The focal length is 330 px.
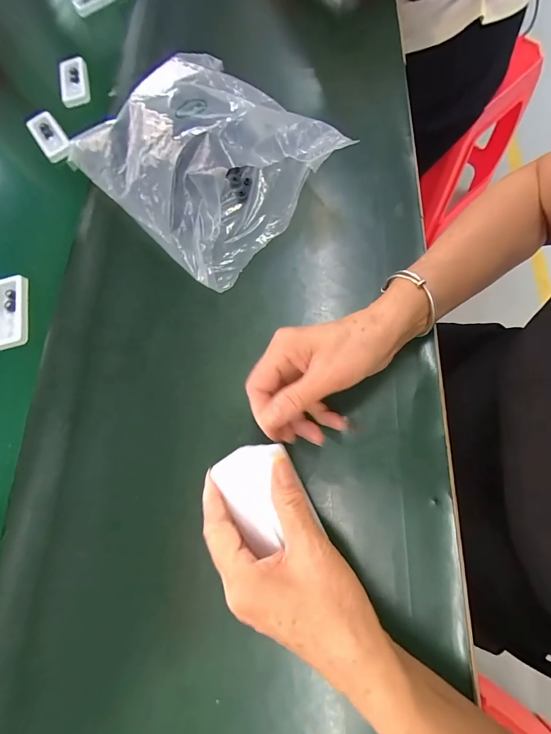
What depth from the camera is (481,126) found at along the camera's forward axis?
30.68 inches

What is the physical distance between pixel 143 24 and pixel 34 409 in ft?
2.189

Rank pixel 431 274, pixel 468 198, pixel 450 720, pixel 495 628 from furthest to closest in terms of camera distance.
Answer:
pixel 468 198
pixel 495 628
pixel 431 274
pixel 450 720

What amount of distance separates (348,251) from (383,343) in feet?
0.523

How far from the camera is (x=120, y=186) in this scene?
0.352 m

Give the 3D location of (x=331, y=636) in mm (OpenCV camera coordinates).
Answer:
(30, 144, 178)

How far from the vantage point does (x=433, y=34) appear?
1.840 feet

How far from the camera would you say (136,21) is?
0.561m

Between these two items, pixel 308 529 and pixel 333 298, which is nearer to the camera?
pixel 308 529

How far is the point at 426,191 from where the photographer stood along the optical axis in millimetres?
889

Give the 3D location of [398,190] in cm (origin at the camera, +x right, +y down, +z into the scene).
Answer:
(13.4, -19.3, 36.3)

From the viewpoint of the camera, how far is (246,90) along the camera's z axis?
33.8 cm

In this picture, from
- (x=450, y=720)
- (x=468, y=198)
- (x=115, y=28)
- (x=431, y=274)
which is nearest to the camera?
(x=450, y=720)

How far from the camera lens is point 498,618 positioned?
311mm

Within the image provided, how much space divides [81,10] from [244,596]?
0.855 metres

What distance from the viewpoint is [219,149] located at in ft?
0.887

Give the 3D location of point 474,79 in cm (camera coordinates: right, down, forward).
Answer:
(37.6, -54.3, 62.8)

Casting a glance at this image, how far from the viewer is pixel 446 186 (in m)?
0.909

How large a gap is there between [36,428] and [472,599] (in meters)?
0.462

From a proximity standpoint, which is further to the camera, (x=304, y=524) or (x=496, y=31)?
(x=496, y=31)

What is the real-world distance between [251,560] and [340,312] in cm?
23.0

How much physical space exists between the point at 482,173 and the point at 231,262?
1232 mm
